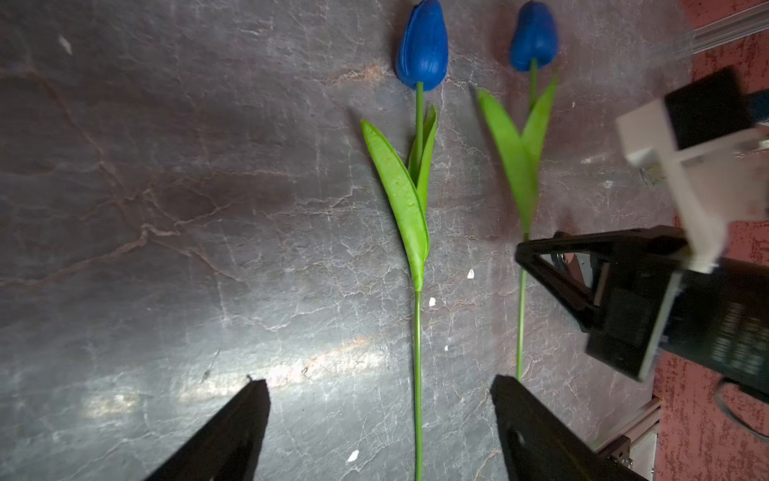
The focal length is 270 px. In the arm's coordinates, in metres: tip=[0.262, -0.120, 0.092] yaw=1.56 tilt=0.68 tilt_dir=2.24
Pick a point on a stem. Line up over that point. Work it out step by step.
Stem: at (420, 85)
Going straight down, the gripper lands at: (309, 319)
Gap right in the picture ~ 0.071 m
Gap up in the picture ~ 0.140 m
Picture right, in the arm's axes = (cos(yaw), sin(yaw)) = (cos(1.56), sin(1.56)) = (0.011, 1.000)
Picture up, in the arm's axes = (-sin(yaw), cos(yaw)) = (-1.000, 0.011)
Move = gap right * picture right + gap up * picture up = 0.071 * (0.011, 1.000) + 0.140 * (-1.000, 0.011) = (-0.139, 0.073) m
Goal = tip + move = (0.262, -0.120) + (-0.139, 0.073) = (0.123, -0.047) m
Distance to move = sqrt((-0.139)**2 + 0.073**2) = 0.157 m
Lined up before the move (within 0.02 m)? 0.157 >= 0.02, so no
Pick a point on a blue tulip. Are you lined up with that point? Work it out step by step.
Blue tulip: at (423, 52)
Going straight down, the gripper lands at: (309, 319)
Gap right in the picture ~ 0.065 m
Gap up in the picture ~ 0.154 m
Picture right, in the arm's axes = (cos(yaw), sin(yaw)) = (cos(1.56), sin(1.56)) = (0.011, 1.000)
Picture up, in the arm's axes = (-sin(yaw), cos(yaw)) = (-1.000, 0.011)
Move = gap right * picture right + gap up * picture up = 0.065 * (0.011, 1.000) + 0.154 * (-1.000, 0.011) = (-0.153, 0.067) m
Goal = tip + move = (0.262, -0.120) + (-0.153, 0.067) = (0.109, -0.053) m
Distance to move = sqrt((-0.153)**2 + 0.067**2) = 0.167 m
Lined up (within 0.02 m)? 0.167 >= 0.02, so no
